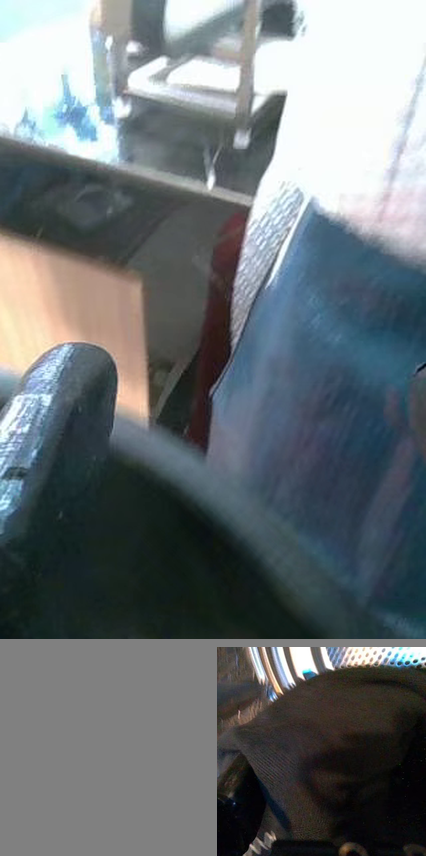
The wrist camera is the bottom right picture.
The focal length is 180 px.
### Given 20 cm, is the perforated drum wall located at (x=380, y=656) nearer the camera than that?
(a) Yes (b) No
b

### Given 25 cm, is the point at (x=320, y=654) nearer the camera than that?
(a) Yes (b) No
b

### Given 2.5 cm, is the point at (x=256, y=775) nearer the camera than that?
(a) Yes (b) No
b

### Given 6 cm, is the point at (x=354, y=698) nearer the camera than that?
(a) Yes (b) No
b

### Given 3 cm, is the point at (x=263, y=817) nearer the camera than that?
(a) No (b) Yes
a

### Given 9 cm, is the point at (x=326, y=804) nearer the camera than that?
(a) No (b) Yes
b

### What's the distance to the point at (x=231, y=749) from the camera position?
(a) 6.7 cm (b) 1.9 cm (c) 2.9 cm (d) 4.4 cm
a

